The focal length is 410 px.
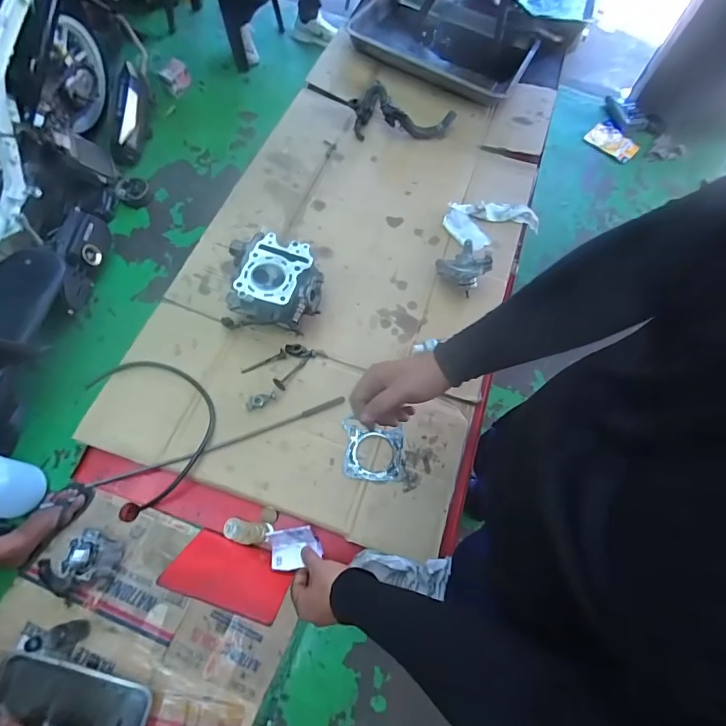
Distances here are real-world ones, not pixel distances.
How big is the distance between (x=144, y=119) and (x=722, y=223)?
2.022 metres

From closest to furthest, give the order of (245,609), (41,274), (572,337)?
1. (572,337)
2. (245,609)
3. (41,274)

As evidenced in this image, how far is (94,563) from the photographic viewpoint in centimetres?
111.0

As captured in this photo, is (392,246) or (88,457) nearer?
(88,457)

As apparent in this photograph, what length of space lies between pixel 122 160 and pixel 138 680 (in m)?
1.762

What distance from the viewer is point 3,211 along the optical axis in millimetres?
1427

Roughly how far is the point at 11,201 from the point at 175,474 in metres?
1.371

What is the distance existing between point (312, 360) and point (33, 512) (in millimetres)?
1080

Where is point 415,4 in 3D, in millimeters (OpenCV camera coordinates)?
(148, -1014, 1168)

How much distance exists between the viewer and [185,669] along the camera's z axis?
1110 millimetres

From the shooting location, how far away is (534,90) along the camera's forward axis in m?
1.042

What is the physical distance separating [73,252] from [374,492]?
4.404 feet

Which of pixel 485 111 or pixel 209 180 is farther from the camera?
pixel 209 180

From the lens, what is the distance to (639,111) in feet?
7.235

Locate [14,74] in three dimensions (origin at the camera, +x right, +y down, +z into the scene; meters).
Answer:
(-1.133, -0.940, 1.380)

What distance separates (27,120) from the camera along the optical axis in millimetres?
1350

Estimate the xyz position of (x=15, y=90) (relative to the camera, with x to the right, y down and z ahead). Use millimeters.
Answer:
(-1153, -907, 1410)

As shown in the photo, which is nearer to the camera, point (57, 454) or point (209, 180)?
point (57, 454)

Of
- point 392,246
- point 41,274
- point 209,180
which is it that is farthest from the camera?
point 209,180

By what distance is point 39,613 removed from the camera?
3.808ft

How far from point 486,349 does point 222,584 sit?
0.452 metres

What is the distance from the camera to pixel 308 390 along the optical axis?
0.712 metres

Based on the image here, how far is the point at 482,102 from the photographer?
1022 millimetres
